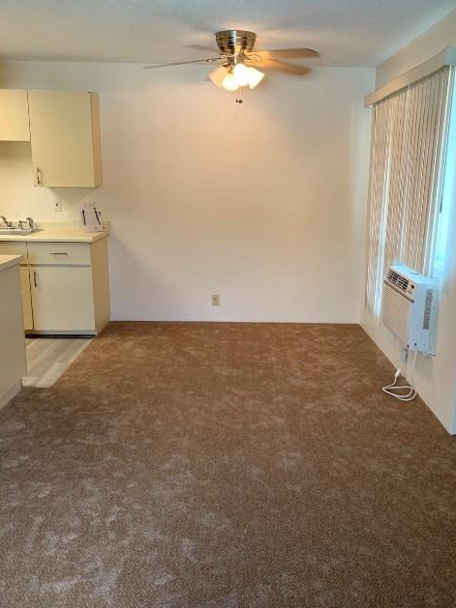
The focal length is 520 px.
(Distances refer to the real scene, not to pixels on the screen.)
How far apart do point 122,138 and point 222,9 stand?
211cm

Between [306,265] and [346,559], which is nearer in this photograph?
[346,559]

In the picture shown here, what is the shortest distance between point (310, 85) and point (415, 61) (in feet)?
4.25

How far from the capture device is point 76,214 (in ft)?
16.4

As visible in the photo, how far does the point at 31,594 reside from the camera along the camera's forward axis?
1.87m

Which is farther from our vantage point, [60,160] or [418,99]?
[60,160]

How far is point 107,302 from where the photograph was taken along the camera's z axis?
16.9 feet

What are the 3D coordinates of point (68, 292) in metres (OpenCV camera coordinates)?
(-1.41, -0.10, 4.62)

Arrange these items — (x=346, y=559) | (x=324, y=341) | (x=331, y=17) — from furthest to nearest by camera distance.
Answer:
1. (x=324, y=341)
2. (x=331, y=17)
3. (x=346, y=559)

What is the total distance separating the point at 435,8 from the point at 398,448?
2.52 m

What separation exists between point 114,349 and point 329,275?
2.20m

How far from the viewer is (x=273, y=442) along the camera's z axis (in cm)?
291

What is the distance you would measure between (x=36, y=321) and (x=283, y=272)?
7.71ft

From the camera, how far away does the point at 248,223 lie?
502cm

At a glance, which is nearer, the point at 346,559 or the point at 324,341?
the point at 346,559

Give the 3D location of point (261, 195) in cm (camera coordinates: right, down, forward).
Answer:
(33, -104, 496)

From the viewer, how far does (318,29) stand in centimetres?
341

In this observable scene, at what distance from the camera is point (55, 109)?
14.9ft

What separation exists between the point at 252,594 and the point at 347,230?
378 cm

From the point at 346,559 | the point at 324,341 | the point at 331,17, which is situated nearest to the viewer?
the point at 346,559

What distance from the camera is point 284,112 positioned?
4.77m

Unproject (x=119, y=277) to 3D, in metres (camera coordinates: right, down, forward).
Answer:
(-1.07, -0.26, 5.17)

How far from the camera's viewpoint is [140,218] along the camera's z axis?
5.02 m
